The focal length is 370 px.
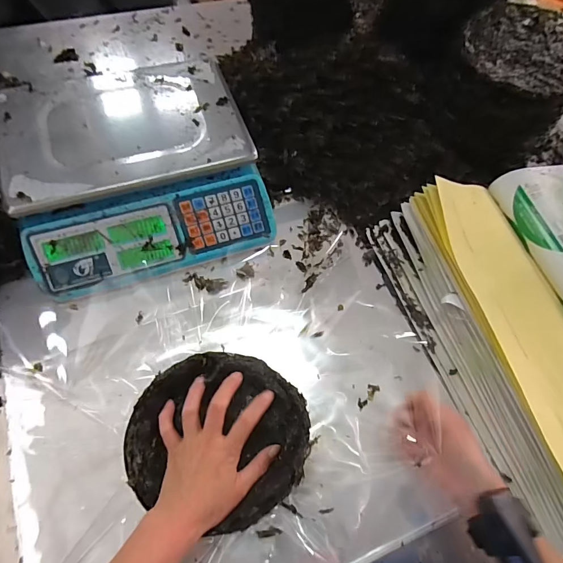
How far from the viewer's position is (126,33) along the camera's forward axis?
0.849 metres

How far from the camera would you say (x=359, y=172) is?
2.017ft

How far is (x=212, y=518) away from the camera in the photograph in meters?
0.341

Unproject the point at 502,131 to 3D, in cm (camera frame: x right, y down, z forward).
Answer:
(33.6, -22.4, 56.4)

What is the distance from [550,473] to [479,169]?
0.466 m

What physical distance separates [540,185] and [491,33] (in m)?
0.235

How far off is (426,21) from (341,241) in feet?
1.414

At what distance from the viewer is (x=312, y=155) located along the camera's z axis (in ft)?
2.106

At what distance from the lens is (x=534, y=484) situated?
406 mm

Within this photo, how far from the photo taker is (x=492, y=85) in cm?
52.1

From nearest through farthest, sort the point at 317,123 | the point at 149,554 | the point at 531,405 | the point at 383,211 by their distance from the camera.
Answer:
the point at 149,554
the point at 531,405
the point at 383,211
the point at 317,123

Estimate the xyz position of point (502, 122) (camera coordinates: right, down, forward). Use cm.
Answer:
(33.0, -23.2, 55.2)

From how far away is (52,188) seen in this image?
1.687 ft

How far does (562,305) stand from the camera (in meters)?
0.507

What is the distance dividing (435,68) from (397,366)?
54.5 cm

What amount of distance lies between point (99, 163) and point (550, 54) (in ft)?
2.154

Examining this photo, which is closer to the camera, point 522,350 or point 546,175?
point 522,350

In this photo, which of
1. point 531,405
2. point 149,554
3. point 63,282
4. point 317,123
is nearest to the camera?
point 149,554

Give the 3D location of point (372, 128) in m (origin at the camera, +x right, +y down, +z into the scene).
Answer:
(0.158, -0.257, 0.652)

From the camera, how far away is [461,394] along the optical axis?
0.466 m

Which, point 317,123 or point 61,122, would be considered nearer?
point 61,122

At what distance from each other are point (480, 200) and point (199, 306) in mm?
449

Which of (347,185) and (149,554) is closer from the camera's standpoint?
(149,554)
